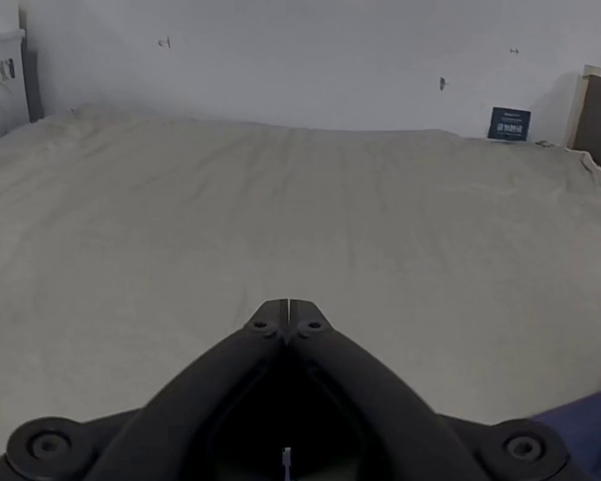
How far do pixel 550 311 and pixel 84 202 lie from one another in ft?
2.674

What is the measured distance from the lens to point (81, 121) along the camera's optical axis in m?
0.946

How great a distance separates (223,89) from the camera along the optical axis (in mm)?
1091

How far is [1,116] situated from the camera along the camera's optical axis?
0.883 metres

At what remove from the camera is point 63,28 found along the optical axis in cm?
95.6

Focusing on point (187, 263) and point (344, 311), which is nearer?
point (344, 311)

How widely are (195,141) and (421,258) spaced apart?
66.4cm

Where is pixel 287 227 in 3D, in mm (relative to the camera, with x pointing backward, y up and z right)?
(-587, 22, -23)

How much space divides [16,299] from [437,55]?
1269 mm

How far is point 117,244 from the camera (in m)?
0.504

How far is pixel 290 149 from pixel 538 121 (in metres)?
1.004

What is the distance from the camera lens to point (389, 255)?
1.775 feet

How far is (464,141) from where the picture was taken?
1.033 metres

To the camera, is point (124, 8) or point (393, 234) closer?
point (393, 234)

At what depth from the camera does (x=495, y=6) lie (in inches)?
34.26

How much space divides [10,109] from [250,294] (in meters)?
1.221

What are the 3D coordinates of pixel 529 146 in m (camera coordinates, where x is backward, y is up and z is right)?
(-1.041, 0.286, 0.823)

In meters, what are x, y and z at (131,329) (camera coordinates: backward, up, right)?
(-0.385, -0.116, -0.199)

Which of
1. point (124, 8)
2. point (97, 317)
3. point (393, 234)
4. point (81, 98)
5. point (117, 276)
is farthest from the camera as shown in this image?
point (81, 98)

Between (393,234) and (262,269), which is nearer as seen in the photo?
(262,269)

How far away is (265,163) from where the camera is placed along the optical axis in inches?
31.51

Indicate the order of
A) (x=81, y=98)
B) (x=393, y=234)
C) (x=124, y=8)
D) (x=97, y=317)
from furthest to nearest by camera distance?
(x=81, y=98)
(x=124, y=8)
(x=393, y=234)
(x=97, y=317)

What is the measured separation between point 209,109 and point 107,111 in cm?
38.0
